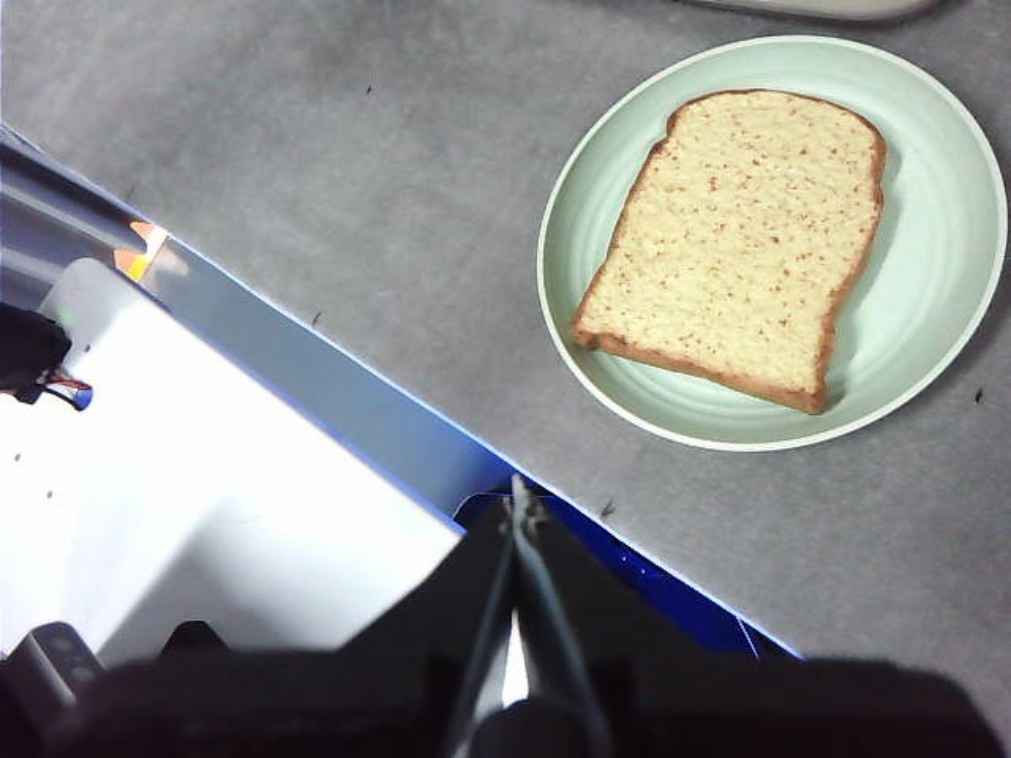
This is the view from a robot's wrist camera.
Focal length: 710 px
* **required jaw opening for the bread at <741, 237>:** 109 mm
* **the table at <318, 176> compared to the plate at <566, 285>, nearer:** The plate
